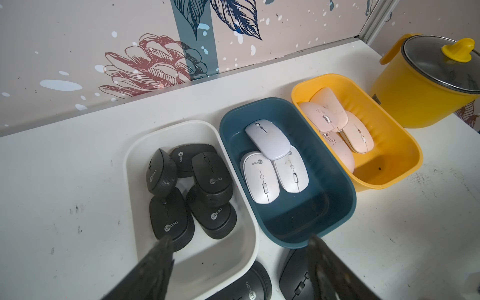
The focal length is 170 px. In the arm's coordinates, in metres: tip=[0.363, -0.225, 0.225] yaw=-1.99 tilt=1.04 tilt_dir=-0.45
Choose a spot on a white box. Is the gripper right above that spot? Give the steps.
White box: pixel (215, 257)
Where the gripper would land: (233, 254)
Gap right in the image ~ -0.027 m
Gap up in the image ~ -0.002 m
Image right, in the arm's axes = (cos(yaw), sin(yaw)) = (cos(-1.99), sin(-1.99)) = (-0.407, -0.913)
Image up, in the arm's axes = (-sin(yaw), cos(yaw)) = (0.913, -0.407)
Move = gap right * image right + gap up * image up = -0.027 * (-0.407, -0.913) + (-0.002) * (0.913, -0.407) = (0.009, 0.025) m
New position = tip + move = (0.363, -0.225) + (0.009, 0.025) = (0.372, -0.200) m
Length of the move = sqrt(0.009**2 + 0.025**2) = 0.027 m
Lined up (within 0.02 m)? 0.027 >= 0.02, so no
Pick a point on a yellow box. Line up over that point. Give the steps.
Yellow box: pixel (395, 160)
Where the gripper would land: (233, 254)
Gap right in the image ~ 0.327 m
Gap up in the image ~ 0.150 m
Image right, in the arm's axes = (cos(yaw), sin(yaw)) = (cos(-1.99), sin(-1.99)) = (-0.407, -0.913)
Image up, in the arm's axes = (-sin(yaw), cos(yaw)) = (0.913, -0.407)
Move = gap right * image right + gap up * image up = 0.327 * (-0.407, -0.913) + 0.150 * (0.913, -0.407) = (0.004, -0.360) m
New position = tip + move = (0.363, -0.225) + (0.004, -0.360) = (0.367, -0.585) m
Length of the move = sqrt(0.004**2 + (-0.360)**2) = 0.360 m
Lined up before moving (within 0.02 m)? 0.360 >= 0.02, so no
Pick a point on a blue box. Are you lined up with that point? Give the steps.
Blue box: pixel (337, 207)
Where the gripper would land: (233, 254)
Gap right in the image ~ 0.175 m
Gap up in the image ~ 0.062 m
Image right, in the arm's axes = (cos(yaw), sin(yaw)) = (cos(-1.99), sin(-1.99)) = (-0.407, -0.913)
Image up, in the arm's axes = (-sin(yaw), cos(yaw)) = (0.913, -0.407)
Move = gap right * image right + gap up * image up = 0.175 * (-0.407, -0.913) + 0.062 * (0.913, -0.407) = (-0.015, -0.185) m
New position = tip + move = (0.363, -0.225) + (-0.015, -0.185) = (0.348, -0.410) m
Length of the move = sqrt((-0.015)**2 + (-0.185)**2) = 0.186 m
Lined up (within 0.02 m)? 0.186 >= 0.02, so no
